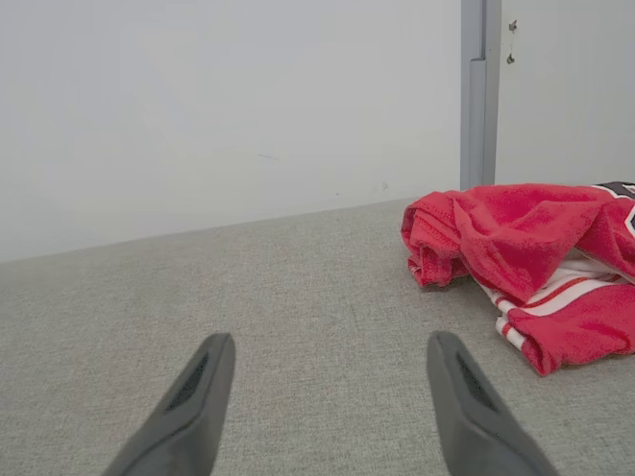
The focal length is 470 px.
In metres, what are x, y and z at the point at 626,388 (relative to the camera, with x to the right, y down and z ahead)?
(0.150, 0.073, 0.222)

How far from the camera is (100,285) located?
0.37 m

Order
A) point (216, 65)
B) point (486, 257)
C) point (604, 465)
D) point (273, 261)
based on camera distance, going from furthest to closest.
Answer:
point (216, 65), point (273, 261), point (486, 257), point (604, 465)

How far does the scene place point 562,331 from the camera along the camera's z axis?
23.8cm

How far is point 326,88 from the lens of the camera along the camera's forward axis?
0.58 m

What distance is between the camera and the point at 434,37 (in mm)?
568

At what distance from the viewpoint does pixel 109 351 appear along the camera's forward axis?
290 mm

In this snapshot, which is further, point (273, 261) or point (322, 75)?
point (322, 75)

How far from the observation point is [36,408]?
10.06 inches

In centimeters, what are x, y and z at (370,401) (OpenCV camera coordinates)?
(2.6, 8.1, 23.0)

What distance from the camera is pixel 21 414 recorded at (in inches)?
9.97

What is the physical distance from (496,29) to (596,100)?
186mm

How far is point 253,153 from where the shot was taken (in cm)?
60.2

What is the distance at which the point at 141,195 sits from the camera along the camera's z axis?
0.61m

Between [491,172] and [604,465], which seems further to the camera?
[491,172]

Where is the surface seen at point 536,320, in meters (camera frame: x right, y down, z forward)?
(0.116, 0.044, 0.247)

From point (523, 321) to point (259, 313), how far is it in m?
0.16

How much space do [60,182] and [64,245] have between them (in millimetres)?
87

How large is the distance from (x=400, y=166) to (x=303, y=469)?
18.97 inches

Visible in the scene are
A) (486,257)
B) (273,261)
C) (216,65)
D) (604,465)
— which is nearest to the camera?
(604,465)

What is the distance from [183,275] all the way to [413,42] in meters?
0.40

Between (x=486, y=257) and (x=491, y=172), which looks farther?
(x=491, y=172)

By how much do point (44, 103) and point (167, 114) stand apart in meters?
0.14
